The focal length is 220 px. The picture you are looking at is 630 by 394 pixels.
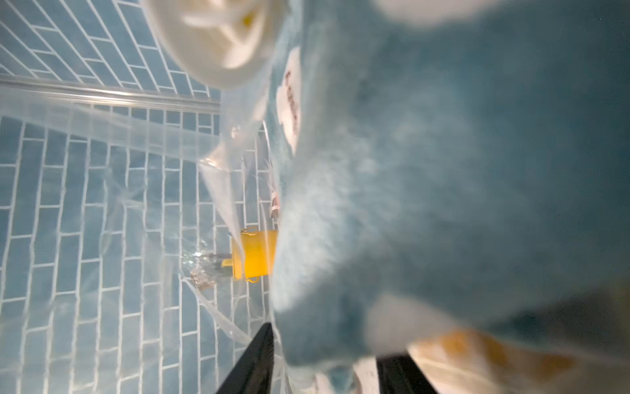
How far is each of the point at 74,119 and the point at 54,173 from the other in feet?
0.434

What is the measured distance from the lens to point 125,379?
50.1 cm

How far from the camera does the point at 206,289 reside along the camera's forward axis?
58.3cm

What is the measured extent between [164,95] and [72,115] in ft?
0.697

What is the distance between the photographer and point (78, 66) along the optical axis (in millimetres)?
495

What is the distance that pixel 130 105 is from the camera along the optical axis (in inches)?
23.30

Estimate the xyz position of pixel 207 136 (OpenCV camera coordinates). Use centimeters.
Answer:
(-32.0, -18.2, 64.7)

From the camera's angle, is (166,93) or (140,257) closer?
(140,257)

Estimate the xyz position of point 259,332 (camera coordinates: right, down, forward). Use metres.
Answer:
(-0.022, 0.047, 0.085)

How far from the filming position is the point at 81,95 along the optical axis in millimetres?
552

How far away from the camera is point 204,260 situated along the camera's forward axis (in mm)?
592

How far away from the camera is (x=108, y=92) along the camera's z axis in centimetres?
56.3

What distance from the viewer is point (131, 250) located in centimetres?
54.4

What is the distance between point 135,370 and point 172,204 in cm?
36.7

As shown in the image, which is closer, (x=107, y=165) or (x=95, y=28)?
(x=95, y=28)

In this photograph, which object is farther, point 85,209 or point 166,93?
point 166,93

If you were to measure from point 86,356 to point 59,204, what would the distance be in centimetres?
32.5
